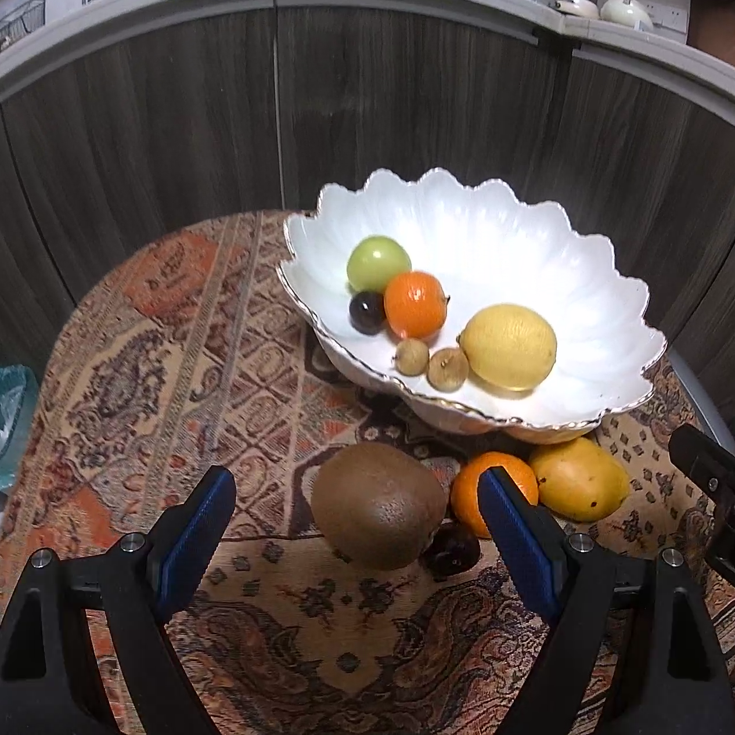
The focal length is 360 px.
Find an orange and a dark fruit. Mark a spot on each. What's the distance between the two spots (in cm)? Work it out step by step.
Orange: at (413, 295), depth ≈ 21.8 cm
Dark fruit: at (368, 317), depth ≈ 23.7 cm
Offset in the image plane ≈ 3.0 cm
Depth offset = 23.7 - 21.8 = 1.9 cm
Distance = √(offset in the image plane² + depth offset²) = √(3.0² + 1.9²) = 3.6 cm
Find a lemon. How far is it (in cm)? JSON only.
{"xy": [507, 343], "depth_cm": 19.4}
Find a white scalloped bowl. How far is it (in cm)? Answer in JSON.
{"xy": [491, 248], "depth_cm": 31.2}
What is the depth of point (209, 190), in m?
0.43
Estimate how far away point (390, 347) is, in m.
0.24
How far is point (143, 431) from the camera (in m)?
0.20
